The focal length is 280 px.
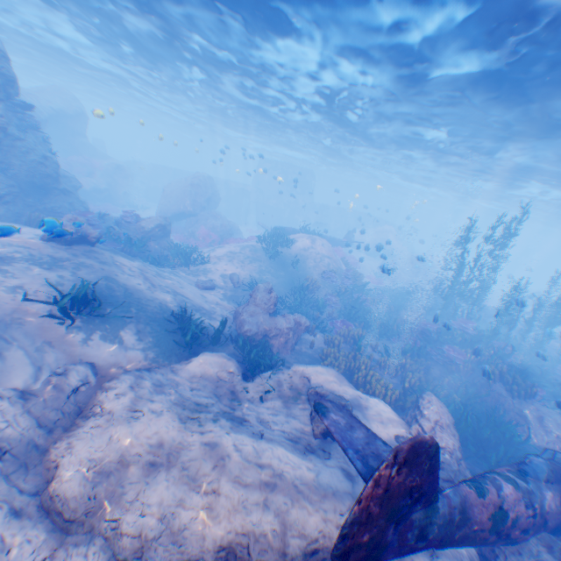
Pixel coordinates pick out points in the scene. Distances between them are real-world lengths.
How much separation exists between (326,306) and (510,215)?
48072mm

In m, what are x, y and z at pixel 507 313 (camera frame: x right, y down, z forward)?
(12.05, 1.75, 14.91)

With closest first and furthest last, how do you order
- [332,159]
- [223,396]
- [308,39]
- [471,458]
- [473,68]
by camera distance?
[223,396] → [471,458] → [473,68] → [308,39] → [332,159]

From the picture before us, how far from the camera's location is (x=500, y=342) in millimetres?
15320

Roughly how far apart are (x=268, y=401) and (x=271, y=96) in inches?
864

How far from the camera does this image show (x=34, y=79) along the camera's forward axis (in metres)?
42.9

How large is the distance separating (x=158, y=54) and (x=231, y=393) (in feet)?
75.1

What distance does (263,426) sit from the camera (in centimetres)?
709

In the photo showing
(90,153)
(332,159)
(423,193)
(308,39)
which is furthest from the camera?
(423,193)

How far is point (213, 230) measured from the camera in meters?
24.6

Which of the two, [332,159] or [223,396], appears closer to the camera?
[223,396]

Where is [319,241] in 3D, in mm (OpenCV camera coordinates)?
(3027, -3027, 21766)

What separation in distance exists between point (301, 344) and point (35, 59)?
137ft

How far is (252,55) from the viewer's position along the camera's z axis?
15523 millimetres

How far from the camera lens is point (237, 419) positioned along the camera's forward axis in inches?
278

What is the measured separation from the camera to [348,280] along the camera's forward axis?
2011cm

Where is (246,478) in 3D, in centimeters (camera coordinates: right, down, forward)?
(-65, 383, 543)

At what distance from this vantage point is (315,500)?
5371mm

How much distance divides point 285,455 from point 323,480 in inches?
35.3

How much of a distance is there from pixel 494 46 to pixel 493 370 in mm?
11994

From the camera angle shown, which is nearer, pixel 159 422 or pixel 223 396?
pixel 159 422

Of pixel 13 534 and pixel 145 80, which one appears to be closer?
pixel 13 534

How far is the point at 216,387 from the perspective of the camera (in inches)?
311
